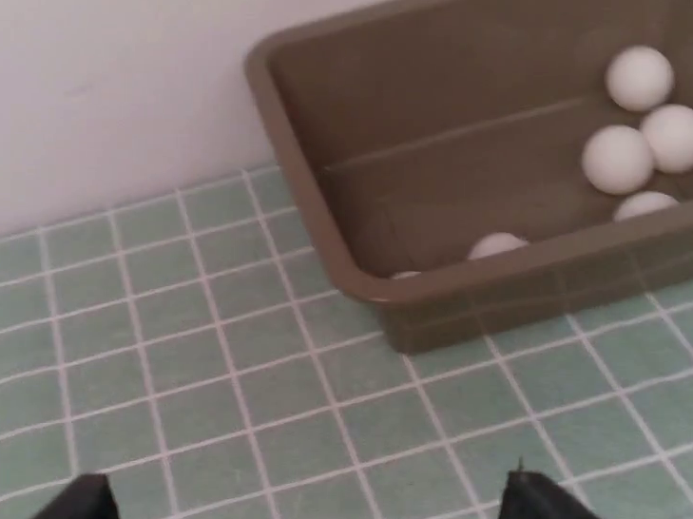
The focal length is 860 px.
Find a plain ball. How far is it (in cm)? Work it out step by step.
Location: (615, 163)
Endpoints: (617, 125), (617, 194)
Apparent span = 194 - 125 = 69 px
Physical span: about 4.1 cm
Depth = focal length * physical span / apparent span = 860 * 4.1 / 69 = 51.1 cm
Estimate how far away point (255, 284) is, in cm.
52.5
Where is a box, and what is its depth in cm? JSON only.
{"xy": [433, 103], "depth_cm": 56.4}
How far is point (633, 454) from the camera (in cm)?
42.4
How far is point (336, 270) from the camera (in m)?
0.404
